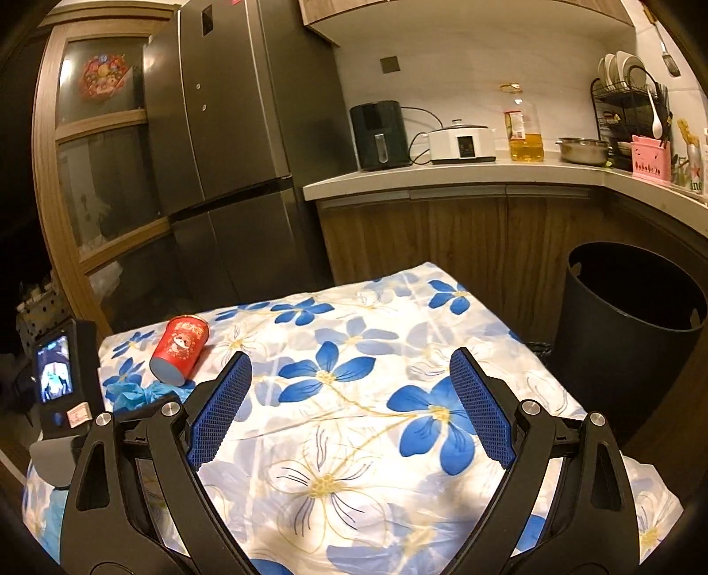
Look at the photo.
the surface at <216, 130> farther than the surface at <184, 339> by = 437 mm
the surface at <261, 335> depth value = 348 mm
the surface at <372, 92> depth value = 1090 mm
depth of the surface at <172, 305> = 1185 mm
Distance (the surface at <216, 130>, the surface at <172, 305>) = 922 mm
